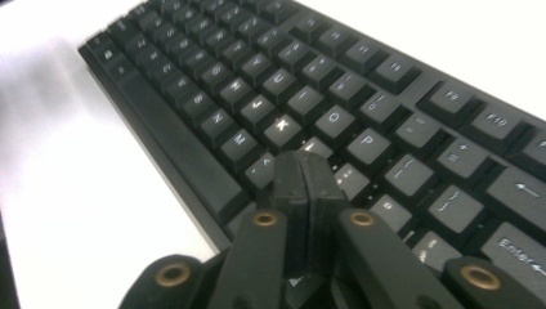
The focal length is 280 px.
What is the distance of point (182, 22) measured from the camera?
7.42 inches

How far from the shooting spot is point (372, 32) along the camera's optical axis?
0.589ft

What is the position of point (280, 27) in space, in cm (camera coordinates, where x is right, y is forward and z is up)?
(0.5, 17.0, 7.7)

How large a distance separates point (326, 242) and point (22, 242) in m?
0.171

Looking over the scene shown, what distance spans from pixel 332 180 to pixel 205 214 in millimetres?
66

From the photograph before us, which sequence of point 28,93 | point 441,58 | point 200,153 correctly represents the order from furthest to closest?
1. point 28,93
2. point 441,58
3. point 200,153

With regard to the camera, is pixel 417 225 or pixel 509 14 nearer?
pixel 417 225

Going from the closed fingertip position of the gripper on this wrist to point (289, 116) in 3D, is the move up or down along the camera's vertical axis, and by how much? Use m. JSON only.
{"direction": "up", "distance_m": 0.024}

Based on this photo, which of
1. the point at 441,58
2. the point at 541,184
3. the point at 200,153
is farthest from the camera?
the point at 441,58

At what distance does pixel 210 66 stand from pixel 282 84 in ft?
0.160

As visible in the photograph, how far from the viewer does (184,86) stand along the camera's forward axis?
0.158m

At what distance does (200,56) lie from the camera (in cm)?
16.9

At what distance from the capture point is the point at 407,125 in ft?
0.382

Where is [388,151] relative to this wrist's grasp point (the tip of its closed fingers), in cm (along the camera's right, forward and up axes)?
(3.8, 0.2, 0.8)

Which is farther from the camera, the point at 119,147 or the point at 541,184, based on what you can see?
the point at 119,147

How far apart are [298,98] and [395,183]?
0.194ft

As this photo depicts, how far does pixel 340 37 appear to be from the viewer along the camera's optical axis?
5.87 inches

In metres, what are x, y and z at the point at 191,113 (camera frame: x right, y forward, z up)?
(-0.043, 0.147, 0.021)

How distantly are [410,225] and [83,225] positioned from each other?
0.523 feet

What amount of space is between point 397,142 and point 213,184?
0.266 ft

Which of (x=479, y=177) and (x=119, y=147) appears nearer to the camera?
(x=479, y=177)

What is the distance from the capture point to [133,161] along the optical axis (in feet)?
0.539

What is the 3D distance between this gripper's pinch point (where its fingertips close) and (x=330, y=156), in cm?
1.7

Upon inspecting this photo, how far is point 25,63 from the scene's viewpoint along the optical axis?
0.239m

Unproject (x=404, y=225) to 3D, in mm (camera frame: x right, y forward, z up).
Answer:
(47, 99, -25)

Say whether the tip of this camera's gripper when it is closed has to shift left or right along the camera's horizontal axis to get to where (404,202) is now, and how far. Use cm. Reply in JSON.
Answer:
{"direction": "right", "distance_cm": 4.1}

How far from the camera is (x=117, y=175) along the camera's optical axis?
161mm
